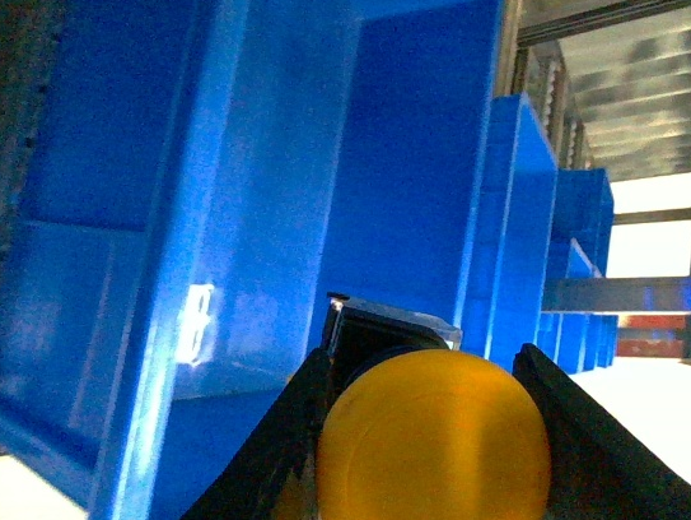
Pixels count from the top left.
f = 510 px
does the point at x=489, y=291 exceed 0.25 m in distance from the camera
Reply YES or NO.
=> YES
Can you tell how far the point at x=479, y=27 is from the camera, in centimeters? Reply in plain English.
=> In camera coordinates, the point at x=479, y=27 has a depth of 53.7 cm.
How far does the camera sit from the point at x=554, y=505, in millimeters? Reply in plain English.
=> The point at x=554, y=505 sits 74 mm from the camera.
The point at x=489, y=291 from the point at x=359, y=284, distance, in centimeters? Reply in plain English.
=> The point at x=489, y=291 and the point at x=359, y=284 sit about 18.2 cm from each other.
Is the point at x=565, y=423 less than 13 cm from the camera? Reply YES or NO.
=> YES
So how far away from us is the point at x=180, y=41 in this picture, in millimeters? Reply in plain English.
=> The point at x=180, y=41 is at a depth of 225 mm.
